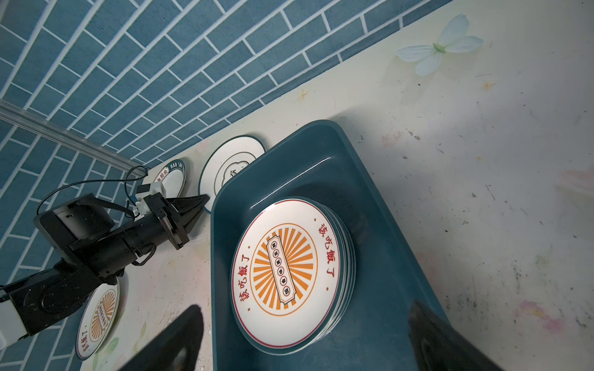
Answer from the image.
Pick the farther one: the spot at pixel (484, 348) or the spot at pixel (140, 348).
the spot at pixel (140, 348)

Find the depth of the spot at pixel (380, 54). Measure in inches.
about 15.6 inches

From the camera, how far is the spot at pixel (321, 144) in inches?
about 13.1 inches

